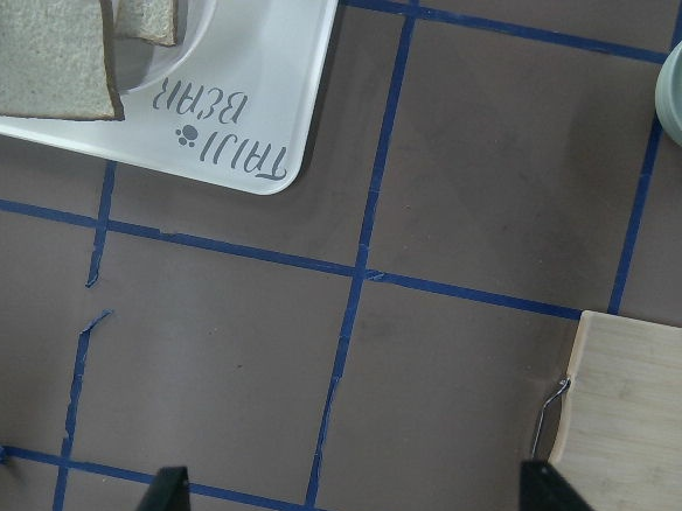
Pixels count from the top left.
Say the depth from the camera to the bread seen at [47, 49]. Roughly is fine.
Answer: 40 cm
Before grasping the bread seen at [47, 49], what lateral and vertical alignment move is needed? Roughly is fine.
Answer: Left: 21 cm / up: 21 cm
